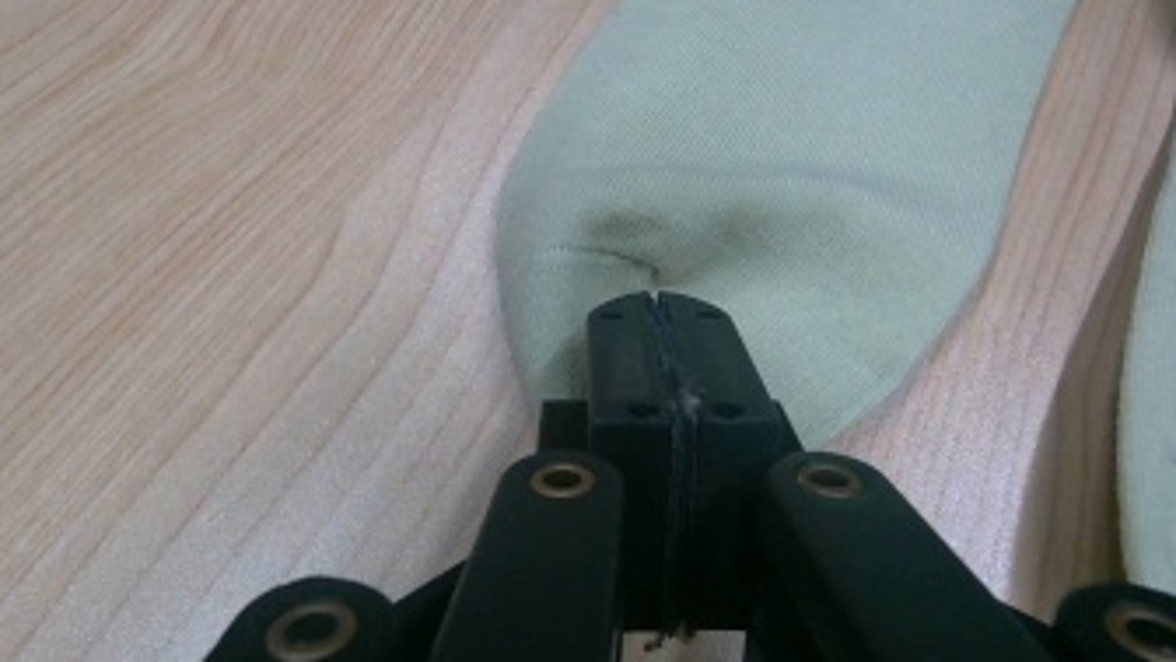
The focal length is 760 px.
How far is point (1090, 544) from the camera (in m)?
0.103
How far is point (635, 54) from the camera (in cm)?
13.0
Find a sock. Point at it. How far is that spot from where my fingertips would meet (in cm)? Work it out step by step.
Where the fingertips would meet: at (645, 387), depth: about 11.4 cm
Sock: at (764, 166), depth: about 11.4 cm
Forward = object depth - fingertip depth = 11.4 - 11.4 = 0.0 cm
Right of the fingertips: about 1.8 cm
Down from the fingertips: about -3.3 cm
Total distance = sqrt(forward^2 + right^2 + down^2) = sqrt(0.0^2 + 1.8^2 + (-3.3)^2) = 3.8 cm
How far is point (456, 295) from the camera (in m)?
0.123
